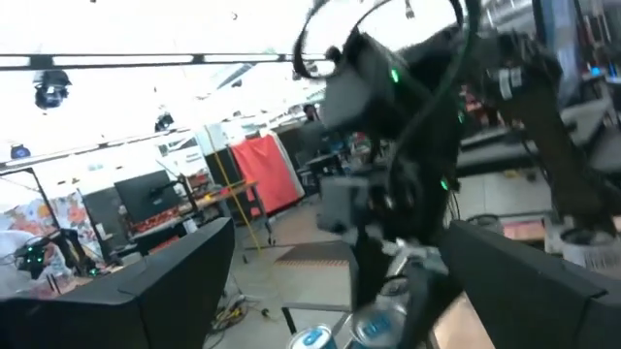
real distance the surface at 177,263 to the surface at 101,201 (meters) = 4.8
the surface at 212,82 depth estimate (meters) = 5.2
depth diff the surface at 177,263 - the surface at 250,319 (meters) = -2.6
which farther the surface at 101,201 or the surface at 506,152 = surface at 101,201
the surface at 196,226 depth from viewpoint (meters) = 3.5
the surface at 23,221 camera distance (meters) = 3.0
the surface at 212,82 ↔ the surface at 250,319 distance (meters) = 4.0
